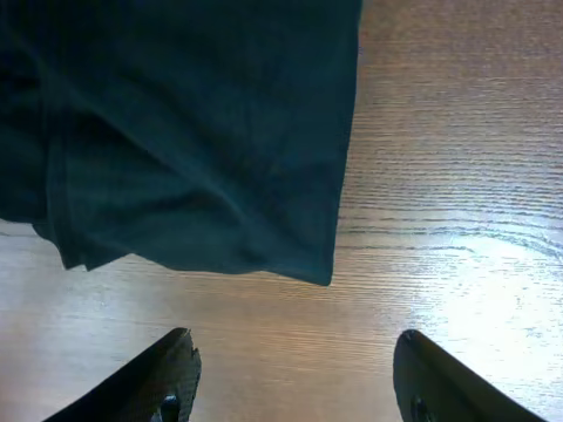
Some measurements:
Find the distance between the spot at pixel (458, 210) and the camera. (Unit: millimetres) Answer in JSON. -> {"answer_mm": 210}
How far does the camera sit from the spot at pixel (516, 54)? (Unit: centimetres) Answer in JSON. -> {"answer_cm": 17.4}
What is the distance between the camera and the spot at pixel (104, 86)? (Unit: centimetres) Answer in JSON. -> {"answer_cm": 20.2}
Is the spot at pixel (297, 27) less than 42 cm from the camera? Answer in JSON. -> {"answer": true}
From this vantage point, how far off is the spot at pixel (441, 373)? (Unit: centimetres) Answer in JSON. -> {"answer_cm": 6.7}
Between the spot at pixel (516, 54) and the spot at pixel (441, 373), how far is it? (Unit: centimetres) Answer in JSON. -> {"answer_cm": 17.0}
